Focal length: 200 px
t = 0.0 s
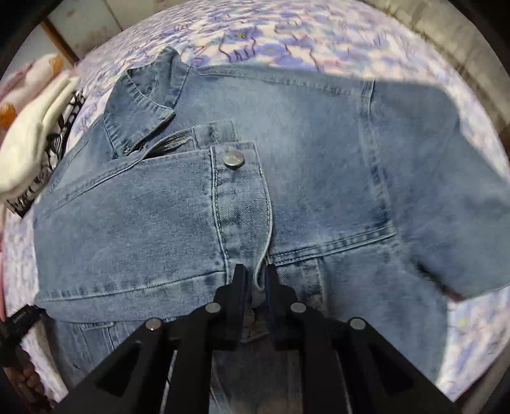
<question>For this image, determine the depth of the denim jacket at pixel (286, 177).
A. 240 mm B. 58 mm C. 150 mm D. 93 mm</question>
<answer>C.</answer>
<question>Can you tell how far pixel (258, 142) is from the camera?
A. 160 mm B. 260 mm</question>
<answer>A.</answer>
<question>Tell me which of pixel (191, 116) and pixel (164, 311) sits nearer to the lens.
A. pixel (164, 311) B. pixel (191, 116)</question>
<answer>A.</answer>
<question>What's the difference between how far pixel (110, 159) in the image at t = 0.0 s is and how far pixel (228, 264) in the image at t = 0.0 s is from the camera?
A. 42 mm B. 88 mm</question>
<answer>A.</answer>
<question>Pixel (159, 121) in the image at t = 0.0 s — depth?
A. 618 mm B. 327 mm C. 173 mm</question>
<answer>C.</answer>
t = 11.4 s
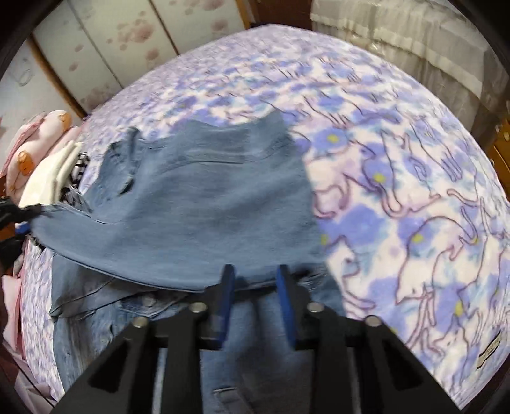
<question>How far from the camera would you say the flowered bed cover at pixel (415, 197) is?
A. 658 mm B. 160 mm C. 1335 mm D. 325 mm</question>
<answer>B.</answer>
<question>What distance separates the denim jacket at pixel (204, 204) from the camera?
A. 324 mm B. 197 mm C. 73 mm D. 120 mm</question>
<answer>B.</answer>
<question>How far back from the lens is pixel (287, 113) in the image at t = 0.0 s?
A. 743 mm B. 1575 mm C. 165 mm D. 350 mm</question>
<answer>C.</answer>
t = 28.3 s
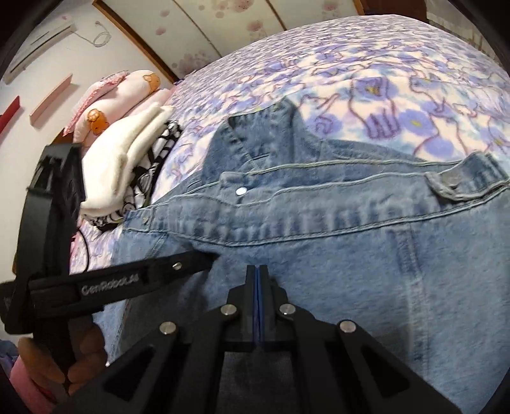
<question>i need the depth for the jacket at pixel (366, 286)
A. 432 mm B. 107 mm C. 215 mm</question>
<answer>B.</answer>
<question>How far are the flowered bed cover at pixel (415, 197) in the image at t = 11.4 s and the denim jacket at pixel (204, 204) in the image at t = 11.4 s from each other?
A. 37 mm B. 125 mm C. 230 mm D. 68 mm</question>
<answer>C.</answer>
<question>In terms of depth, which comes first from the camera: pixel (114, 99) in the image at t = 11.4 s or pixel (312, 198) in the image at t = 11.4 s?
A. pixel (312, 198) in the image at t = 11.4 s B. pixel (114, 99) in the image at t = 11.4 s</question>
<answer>A.</answer>
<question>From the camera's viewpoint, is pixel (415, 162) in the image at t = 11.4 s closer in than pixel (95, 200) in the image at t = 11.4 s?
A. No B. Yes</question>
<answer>B.</answer>
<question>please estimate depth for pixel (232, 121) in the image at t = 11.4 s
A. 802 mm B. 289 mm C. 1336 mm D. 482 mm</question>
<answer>B.</answer>
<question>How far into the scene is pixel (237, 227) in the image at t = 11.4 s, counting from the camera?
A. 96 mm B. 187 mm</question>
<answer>B.</answer>
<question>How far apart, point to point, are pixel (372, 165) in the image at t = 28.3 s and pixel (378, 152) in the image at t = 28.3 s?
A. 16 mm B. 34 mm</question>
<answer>A.</answer>
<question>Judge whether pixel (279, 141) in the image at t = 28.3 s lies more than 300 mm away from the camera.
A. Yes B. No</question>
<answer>B.</answer>
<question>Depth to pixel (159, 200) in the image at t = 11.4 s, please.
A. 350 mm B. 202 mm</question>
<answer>B.</answer>
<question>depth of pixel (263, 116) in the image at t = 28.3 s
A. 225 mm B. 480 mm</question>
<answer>A.</answer>
